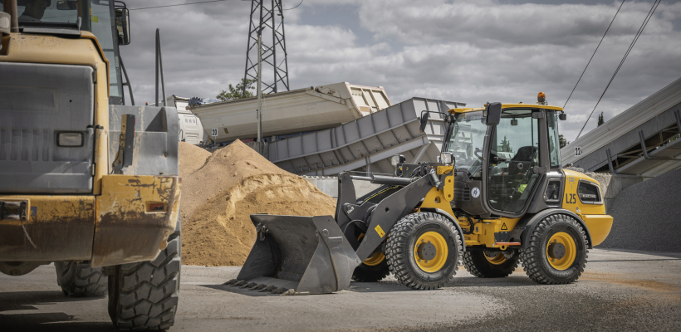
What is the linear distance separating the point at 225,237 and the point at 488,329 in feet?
25.1

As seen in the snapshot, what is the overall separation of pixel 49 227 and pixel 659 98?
19.9 m

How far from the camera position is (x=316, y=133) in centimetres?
2169

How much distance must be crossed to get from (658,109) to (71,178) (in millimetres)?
19614

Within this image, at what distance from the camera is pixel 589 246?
29.2 feet

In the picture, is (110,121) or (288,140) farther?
(288,140)

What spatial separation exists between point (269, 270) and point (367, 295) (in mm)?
1651

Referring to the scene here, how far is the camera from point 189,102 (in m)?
26.4

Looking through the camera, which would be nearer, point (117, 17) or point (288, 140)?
point (117, 17)

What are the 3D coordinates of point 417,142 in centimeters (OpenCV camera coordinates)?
(245, -76, 1877)

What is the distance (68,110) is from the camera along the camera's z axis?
11.8 ft

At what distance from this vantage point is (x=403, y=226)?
296 inches

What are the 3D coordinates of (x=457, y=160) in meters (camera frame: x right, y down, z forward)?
(1.75, -0.08, 8.80)

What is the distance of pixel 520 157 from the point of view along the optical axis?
28.9 ft

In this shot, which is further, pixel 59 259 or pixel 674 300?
pixel 674 300

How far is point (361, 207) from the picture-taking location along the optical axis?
8070 mm

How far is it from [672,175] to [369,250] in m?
14.7

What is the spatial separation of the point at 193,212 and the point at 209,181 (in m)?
1.96

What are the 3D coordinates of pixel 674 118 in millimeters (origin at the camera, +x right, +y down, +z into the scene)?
(10461, -1494, 18406)

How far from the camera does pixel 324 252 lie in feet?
23.0

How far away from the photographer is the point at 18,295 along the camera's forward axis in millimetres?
6660

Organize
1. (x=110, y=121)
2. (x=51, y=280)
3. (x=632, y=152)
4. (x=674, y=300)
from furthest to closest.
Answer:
(x=632, y=152)
(x=51, y=280)
(x=674, y=300)
(x=110, y=121)

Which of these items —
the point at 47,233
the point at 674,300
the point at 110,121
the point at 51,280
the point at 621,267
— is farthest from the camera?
the point at 621,267
